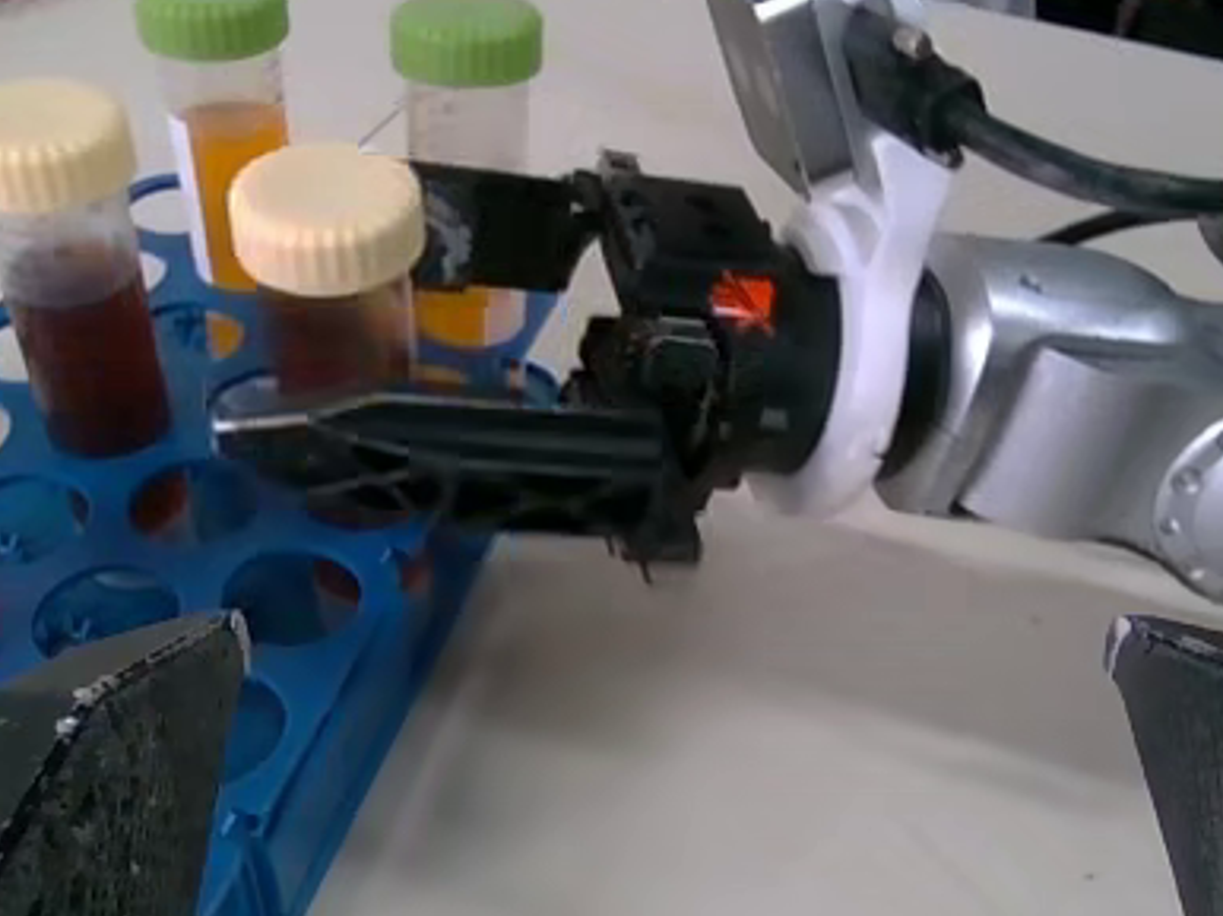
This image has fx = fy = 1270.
The width of the cream ribbed cap at <324, 213> is 33 millimetres.
